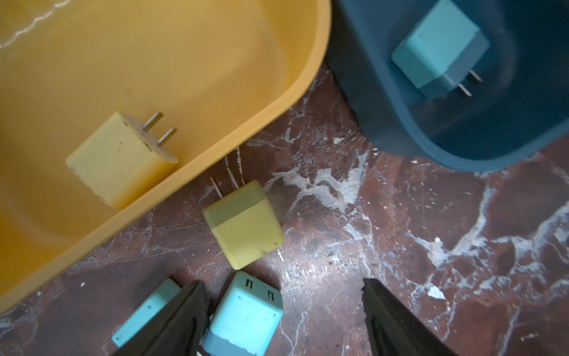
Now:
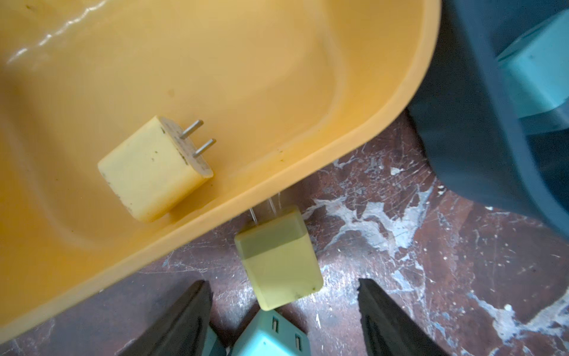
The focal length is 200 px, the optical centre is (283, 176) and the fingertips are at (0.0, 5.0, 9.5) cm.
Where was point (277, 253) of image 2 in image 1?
[241, 218]
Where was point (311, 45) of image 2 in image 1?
[254, 41]
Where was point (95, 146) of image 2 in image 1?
[59, 147]
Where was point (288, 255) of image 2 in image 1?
[251, 218]
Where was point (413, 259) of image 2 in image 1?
[360, 212]
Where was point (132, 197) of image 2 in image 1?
[103, 186]
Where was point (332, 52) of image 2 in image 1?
[273, 46]
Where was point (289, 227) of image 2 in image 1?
[249, 195]
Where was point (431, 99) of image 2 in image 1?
[348, 75]
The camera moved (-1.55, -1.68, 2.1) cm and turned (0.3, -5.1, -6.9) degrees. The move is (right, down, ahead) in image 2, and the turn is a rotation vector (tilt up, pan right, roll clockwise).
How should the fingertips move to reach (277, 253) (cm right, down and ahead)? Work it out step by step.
Match in image 1: (241, 218)
Lens distortion: small
Without the rotation = (241, 218) rotated by (-0.3, 5.1, 6.9) degrees = (255, 214)
Disparity in y = 214 - 253 = -39 px
Pixels from centre = 214 - 176 = 38 px
Depth = (focal length · move down - pixels from centre · move ahead) / disparity = (200 · (-1.68) - 38 · 2.1) / (-39) = (-336 - 79.8) / (-39) = -415.8 / (-39) = 10.7 cm
Right of the camera ≈ -0.3 cm
Down from the camera ≈ 3.8 cm
From the fingertips = (right, down, depth) - fingertips = (-0.3, 3.8, 10.7) - (0.0, 5.0, 9.5) = (-0.3, -1.2, 1.2) cm
Is that point where the fingertips would close? no
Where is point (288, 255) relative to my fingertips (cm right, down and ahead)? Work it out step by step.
Match in image 1: (251, 218)
Lens distortion: small
Without the rotation = (251, 218) rotated by (-0.3, 5.1, 6.9) degrees = (264, 216)
Disparity in y = 216 - 255 = -39 px
Pixels from centre = 216 - 176 = 40 px
Depth = (focal length · move down - pixels from centre · move ahead) / disparity = (200 · (-1.68) - 40 · 2.1) / (-39) = (-336 - 84) / (-39) = -420 / (-39) = 10.8 cm
Right of the camera ≈ 0.3 cm
Down from the camera ≈ 4.0 cm
From the fingertips = (right, down, depth) - fingertips = (0.3, 4.0, 10.8) - (0.0, 5.0, 9.5) = (0.3, -1.0, 1.3) cm
Is that point where the fingertips would close? no
